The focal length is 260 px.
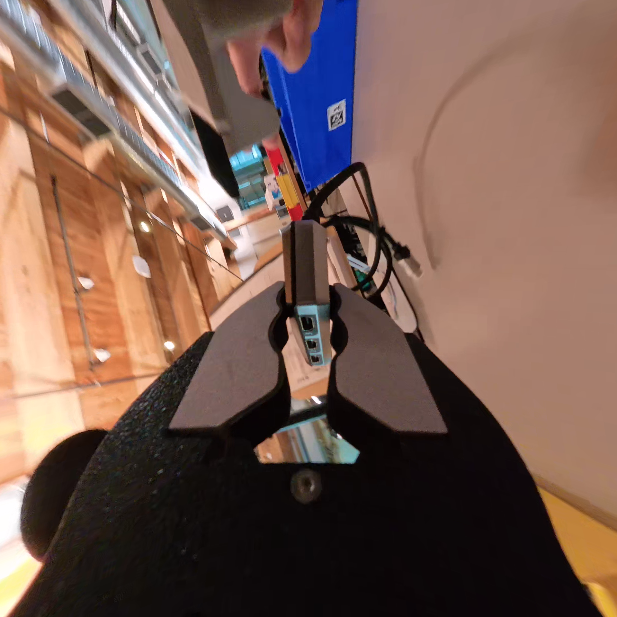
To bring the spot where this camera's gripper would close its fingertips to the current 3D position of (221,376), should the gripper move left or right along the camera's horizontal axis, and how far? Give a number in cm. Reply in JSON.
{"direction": "left", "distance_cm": 2.5}

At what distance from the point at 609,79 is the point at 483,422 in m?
0.167

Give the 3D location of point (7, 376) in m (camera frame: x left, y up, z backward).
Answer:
(2.440, -0.548, -2.099)

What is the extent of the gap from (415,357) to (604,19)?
169mm

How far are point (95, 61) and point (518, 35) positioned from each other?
7024 millimetres

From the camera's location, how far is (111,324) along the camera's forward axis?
3.262m

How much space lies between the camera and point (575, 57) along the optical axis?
0.410ft

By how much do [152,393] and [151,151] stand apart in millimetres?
5303

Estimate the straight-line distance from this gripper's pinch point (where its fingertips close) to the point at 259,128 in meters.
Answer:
0.133

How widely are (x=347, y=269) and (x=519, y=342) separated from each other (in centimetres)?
29.7

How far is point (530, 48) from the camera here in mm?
142

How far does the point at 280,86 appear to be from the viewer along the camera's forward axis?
536 millimetres

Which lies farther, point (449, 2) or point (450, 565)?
point (449, 2)

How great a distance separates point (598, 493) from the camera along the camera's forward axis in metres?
0.206

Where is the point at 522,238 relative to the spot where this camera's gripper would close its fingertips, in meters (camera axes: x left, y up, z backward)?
(-0.158, 0.041, -0.048)

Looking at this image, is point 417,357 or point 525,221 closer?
point 417,357

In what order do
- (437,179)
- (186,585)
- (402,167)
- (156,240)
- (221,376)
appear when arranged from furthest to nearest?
(156,240)
(402,167)
(437,179)
(221,376)
(186,585)

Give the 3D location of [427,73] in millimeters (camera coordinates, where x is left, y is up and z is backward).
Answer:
(-104, 206, -227)

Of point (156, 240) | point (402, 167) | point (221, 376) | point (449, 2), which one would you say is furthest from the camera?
point (156, 240)

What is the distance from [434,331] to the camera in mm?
416

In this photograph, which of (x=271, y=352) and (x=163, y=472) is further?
(x=271, y=352)

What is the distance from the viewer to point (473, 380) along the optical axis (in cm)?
34.3

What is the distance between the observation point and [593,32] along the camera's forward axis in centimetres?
11.6

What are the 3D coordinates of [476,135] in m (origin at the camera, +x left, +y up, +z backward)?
(-0.128, 0.132, -0.198)

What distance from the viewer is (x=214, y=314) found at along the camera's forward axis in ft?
2.452

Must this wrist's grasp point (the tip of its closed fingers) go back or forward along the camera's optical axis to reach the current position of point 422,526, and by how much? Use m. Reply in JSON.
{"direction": "back", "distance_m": 0.099}

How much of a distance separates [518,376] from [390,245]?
11.12 inches
